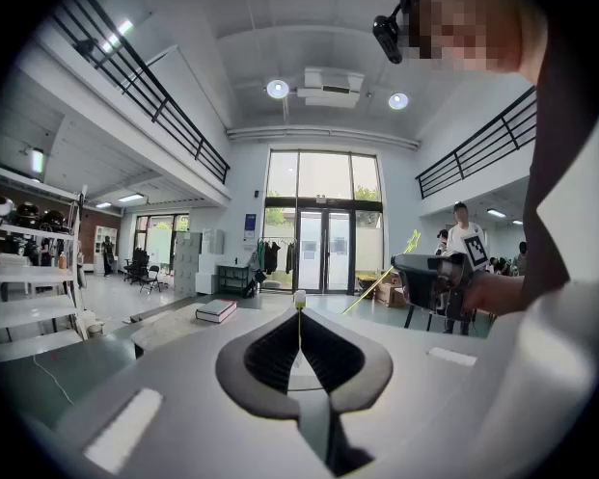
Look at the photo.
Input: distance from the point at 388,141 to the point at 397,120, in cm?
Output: 115
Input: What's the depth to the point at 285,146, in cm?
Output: 410
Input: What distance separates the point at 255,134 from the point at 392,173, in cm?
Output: 432
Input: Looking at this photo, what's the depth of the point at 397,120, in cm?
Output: 352
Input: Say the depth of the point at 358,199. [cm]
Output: 403
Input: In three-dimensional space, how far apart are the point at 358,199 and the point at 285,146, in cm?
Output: 278
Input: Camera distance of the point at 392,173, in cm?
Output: 378
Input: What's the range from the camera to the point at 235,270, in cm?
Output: 346
